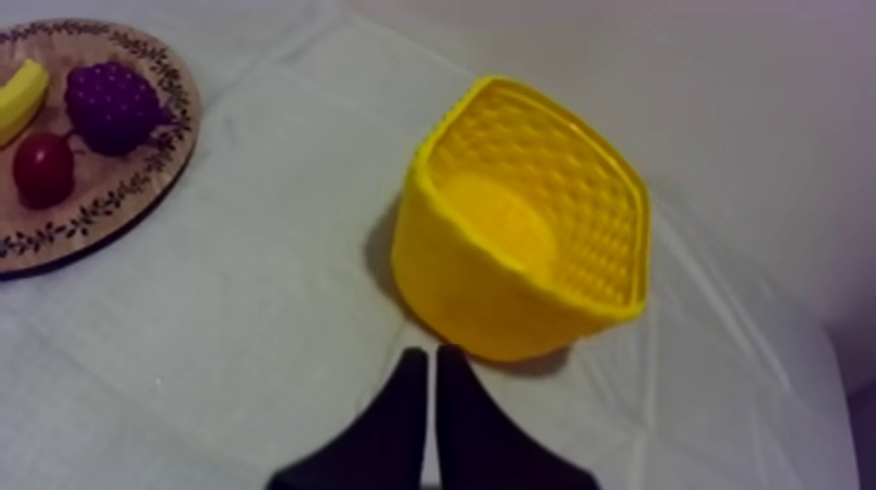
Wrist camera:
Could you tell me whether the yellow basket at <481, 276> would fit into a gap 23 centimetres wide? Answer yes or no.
yes
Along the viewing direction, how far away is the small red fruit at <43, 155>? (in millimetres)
Roughly 246 millimetres from the viewpoint.
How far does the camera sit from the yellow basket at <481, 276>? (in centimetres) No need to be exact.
Maybe 29 centimetres.
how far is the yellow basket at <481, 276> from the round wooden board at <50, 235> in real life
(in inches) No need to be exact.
~11 inches
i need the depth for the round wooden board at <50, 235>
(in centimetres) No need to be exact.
Maybe 25 centimetres.
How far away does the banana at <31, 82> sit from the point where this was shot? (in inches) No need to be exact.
About 11 inches from the camera.
